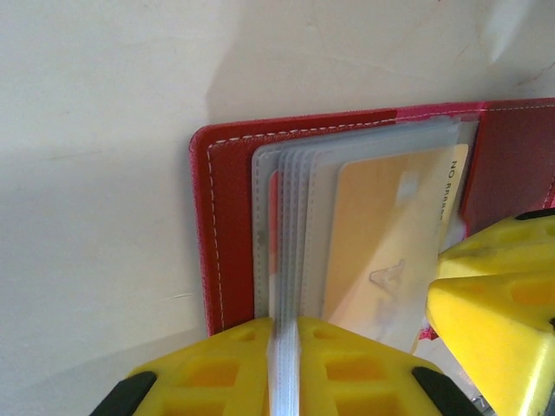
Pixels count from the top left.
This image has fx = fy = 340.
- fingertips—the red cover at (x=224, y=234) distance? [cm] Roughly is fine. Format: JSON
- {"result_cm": 4}
